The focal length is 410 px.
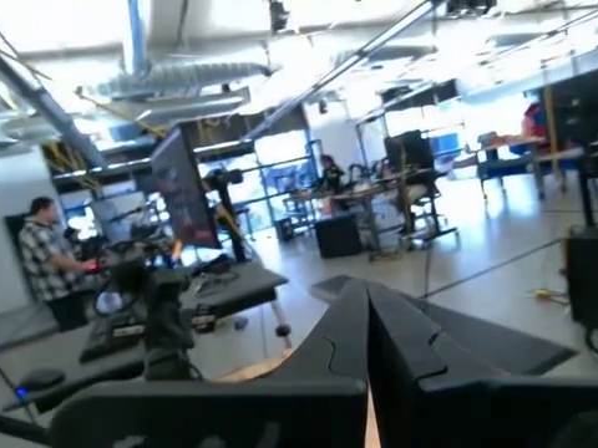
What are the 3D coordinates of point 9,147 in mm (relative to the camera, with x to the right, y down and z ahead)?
(-3791, -1008, 5563)

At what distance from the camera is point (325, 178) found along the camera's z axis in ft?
19.953

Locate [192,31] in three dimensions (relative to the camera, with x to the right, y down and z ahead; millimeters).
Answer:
(-1164, -2122, 4542)

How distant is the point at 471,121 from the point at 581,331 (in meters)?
4.024

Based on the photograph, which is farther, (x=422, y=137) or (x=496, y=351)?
(x=422, y=137)

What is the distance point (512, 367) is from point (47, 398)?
219.9 centimetres

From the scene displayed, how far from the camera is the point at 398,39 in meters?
5.309

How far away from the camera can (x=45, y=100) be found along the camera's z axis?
4006mm

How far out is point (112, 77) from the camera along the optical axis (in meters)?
4.634

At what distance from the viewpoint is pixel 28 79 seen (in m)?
3.536

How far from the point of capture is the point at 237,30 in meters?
4.716

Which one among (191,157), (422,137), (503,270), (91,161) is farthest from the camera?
(91,161)

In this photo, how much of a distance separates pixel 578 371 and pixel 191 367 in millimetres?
2083

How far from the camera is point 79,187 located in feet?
18.728

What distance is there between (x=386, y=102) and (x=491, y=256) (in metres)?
2.877

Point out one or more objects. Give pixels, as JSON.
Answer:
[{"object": "person", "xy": [49, 254]}]

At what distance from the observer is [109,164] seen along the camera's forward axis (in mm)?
5695

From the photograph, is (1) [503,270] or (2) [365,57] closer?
(1) [503,270]
